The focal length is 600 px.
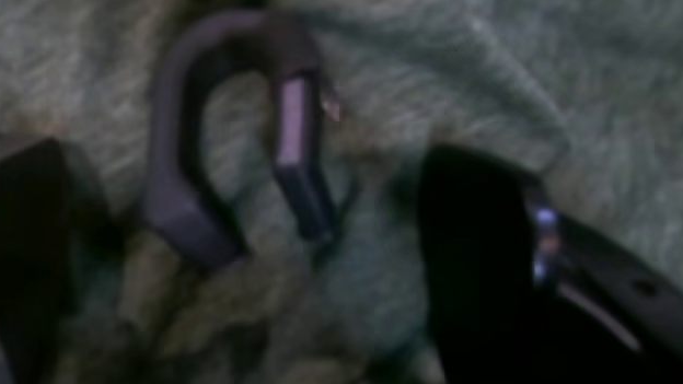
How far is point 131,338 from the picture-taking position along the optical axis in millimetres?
115

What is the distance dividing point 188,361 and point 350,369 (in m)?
0.033

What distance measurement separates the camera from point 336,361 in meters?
0.121

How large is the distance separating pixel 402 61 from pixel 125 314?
0.072 m

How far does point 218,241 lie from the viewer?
109mm

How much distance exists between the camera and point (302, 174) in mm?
103

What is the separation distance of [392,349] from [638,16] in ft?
0.243

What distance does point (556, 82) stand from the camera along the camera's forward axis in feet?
0.387

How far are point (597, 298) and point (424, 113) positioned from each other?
0.053 m

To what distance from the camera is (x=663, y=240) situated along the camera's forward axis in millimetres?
126

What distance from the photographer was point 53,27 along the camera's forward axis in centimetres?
10.7

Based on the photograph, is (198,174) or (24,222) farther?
(198,174)

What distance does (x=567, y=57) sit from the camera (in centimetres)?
11.8

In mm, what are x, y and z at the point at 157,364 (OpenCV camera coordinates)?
(-38, 35, 117)

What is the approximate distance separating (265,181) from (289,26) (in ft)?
0.092

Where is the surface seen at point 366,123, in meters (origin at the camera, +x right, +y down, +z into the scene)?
(0.004, -0.013, 0.116)

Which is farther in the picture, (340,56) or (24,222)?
(340,56)

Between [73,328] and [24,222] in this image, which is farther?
[73,328]

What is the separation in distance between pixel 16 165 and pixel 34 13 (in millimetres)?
46

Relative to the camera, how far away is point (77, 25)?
0.107 meters

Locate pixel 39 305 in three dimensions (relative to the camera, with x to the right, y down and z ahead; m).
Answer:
(-0.042, 0.016, 0.077)
